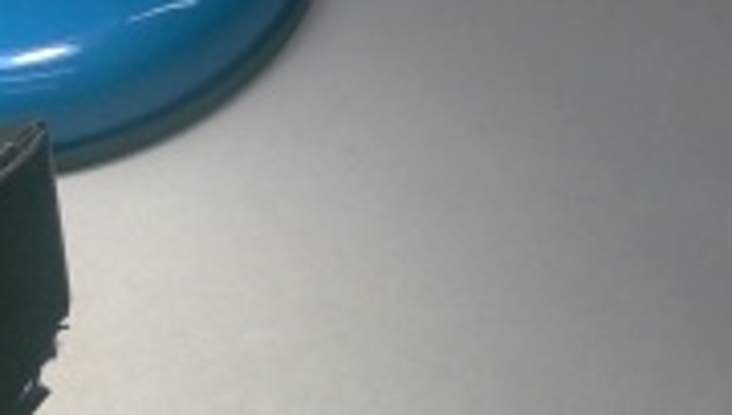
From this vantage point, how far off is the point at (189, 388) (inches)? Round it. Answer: 6 in
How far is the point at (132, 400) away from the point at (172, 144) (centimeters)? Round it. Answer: 6 cm
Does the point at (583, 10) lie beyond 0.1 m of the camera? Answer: yes
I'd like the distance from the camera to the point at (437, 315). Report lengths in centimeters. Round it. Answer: 17 cm
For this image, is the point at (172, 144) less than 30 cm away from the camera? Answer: yes
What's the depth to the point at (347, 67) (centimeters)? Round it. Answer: 20 cm
